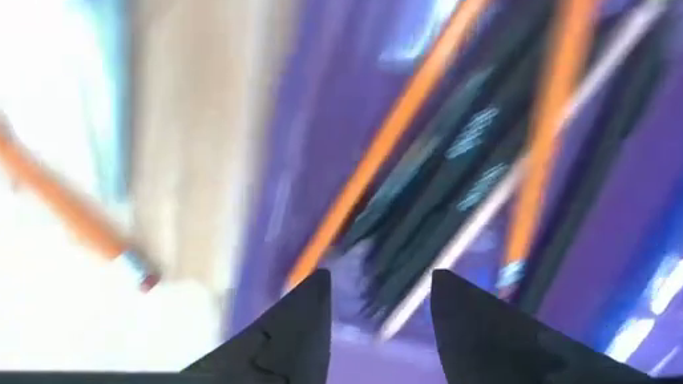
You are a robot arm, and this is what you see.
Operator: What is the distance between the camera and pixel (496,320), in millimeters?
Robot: About 75 mm.
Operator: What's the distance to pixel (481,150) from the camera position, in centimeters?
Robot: About 16.1 cm.
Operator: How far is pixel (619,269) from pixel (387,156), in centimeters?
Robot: About 9.9 cm.
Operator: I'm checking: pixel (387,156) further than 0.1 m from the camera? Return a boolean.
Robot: True
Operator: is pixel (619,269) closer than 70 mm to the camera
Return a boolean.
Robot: False
